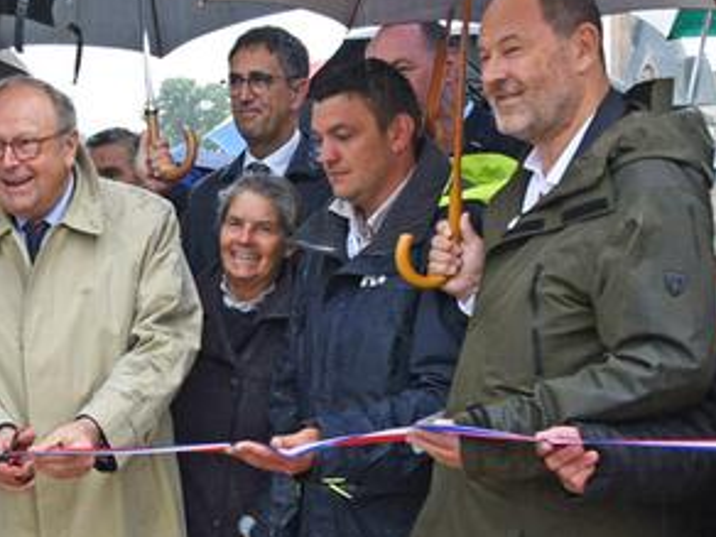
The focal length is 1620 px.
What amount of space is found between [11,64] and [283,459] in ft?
10.5

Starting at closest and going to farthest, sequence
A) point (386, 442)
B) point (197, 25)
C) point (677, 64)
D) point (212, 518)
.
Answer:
point (386, 442) → point (212, 518) → point (197, 25) → point (677, 64)

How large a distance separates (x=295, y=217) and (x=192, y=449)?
78cm

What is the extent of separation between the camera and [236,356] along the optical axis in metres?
4.83

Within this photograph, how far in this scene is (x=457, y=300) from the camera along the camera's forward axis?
424 centimetres

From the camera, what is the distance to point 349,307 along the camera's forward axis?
436cm

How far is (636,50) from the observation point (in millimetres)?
9571

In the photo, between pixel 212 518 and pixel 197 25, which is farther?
pixel 197 25

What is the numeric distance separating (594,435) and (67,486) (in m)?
1.73

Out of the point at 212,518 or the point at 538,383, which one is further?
the point at 212,518

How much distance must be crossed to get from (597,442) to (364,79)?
149cm

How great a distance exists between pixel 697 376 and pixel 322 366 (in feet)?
4.06

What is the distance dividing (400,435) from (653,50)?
6.05 m

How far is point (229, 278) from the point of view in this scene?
4856 millimetres

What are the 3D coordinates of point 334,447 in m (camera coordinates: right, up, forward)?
(-0.06, -0.46, 4.16)

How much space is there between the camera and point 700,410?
357 cm

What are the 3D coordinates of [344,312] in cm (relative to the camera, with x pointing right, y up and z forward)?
(-4, -12, 437)

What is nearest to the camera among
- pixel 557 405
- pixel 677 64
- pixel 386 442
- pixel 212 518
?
pixel 557 405

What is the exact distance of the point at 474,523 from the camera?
3.69 meters

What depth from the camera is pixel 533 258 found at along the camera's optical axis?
3.71m

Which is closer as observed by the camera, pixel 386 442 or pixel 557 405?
pixel 557 405

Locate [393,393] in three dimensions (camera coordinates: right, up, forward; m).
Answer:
(0.09, -0.33, 4.27)

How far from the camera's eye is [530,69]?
384 cm
